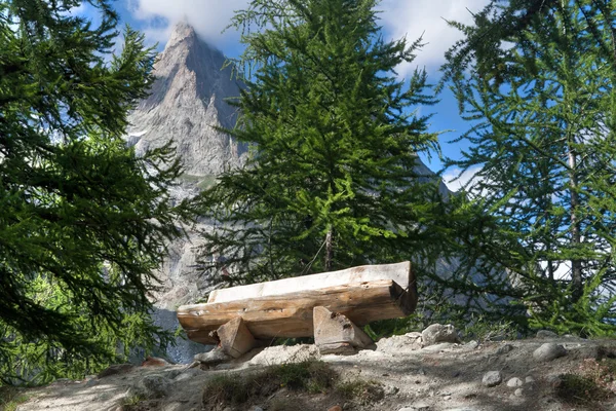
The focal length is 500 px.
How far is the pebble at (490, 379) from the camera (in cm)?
452.7
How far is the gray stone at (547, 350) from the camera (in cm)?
476.6
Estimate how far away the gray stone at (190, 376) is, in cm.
615.6
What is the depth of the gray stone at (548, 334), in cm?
636.7
